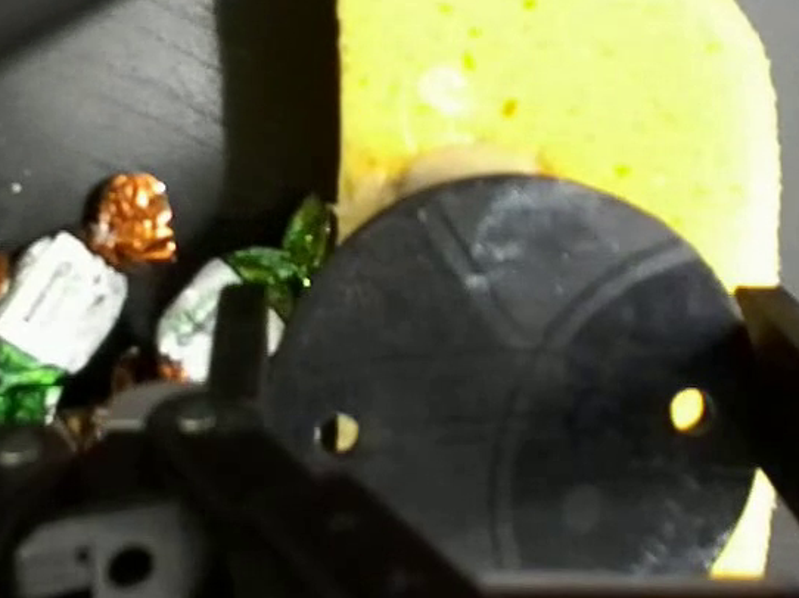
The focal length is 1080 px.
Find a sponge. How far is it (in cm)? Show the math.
Pixel: (553, 55)
Opposite edges: (340, 96), (774, 107)
Apparent size = √((774 - 340)² + (107 - 96)²) = 434 px
Real size ≈ 6.7 cm
Distance = focal length × real size / apparent size = 1080 × 6.7 / 434 = 16.7 cm
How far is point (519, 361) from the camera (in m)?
0.142
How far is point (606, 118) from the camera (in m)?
0.163
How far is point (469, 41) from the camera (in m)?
0.165
